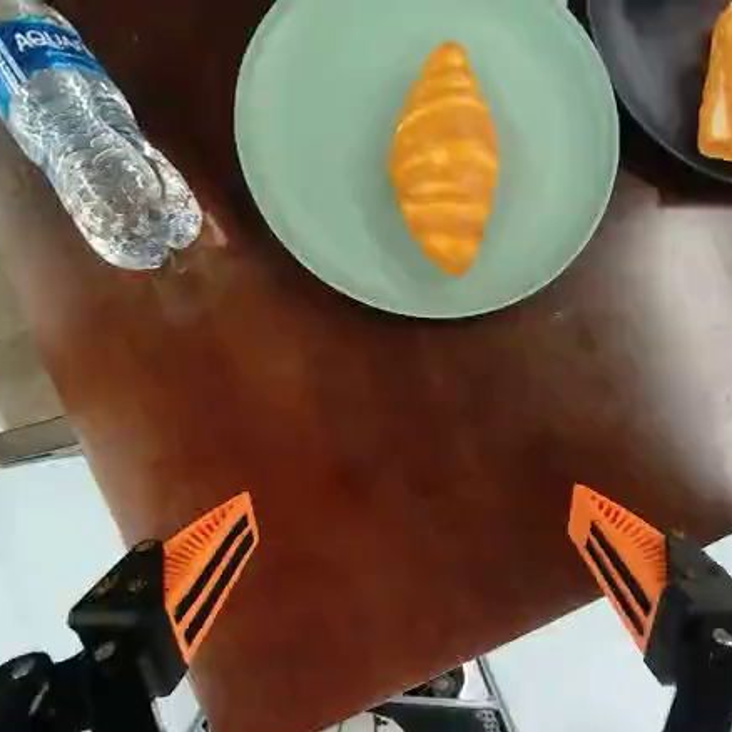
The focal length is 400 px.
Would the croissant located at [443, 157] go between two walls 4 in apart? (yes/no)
Yes

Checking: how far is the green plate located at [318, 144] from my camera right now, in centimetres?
I'd say 26.5 cm.

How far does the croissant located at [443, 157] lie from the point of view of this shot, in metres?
Maybe 0.233 m.

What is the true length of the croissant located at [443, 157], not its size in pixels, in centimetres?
About 14.1 cm, I think.

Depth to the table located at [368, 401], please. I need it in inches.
10.9 in.

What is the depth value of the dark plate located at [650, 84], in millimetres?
Looks like 289 mm.

